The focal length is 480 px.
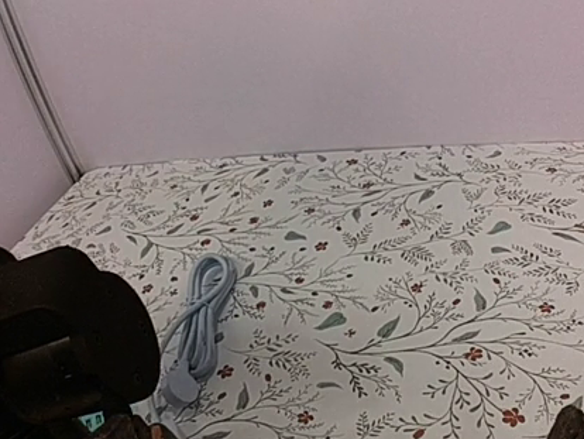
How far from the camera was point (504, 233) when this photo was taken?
518 mm

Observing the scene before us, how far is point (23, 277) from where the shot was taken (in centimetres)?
17.6

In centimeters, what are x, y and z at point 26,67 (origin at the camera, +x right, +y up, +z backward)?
(-55.6, 30.4, -86.0)

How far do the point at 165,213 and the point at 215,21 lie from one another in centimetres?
31.1

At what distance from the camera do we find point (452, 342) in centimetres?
42.5

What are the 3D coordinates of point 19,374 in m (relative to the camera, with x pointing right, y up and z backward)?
(-0.113, -0.064, -0.170)

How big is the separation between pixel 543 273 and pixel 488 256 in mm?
66

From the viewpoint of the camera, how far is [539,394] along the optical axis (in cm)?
35.2

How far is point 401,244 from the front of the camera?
55.4 centimetres

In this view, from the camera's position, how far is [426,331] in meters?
0.445

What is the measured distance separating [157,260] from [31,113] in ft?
1.691

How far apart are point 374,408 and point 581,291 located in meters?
0.239

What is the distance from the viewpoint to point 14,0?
0.783 meters

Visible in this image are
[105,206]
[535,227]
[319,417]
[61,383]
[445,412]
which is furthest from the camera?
[105,206]

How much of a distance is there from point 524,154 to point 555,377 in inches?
14.76

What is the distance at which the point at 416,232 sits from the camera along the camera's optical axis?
563mm

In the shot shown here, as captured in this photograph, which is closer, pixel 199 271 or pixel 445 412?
pixel 445 412

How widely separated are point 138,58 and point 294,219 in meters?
0.409

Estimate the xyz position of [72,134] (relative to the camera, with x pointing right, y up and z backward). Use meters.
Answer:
(-0.476, 0.176, -0.958)

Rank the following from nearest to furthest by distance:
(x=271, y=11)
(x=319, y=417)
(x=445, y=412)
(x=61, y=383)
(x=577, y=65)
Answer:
(x=61, y=383) < (x=445, y=412) < (x=319, y=417) < (x=577, y=65) < (x=271, y=11)

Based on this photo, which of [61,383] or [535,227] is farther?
[535,227]

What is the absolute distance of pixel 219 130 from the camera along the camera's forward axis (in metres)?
0.827

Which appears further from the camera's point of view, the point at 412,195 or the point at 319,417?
the point at 412,195
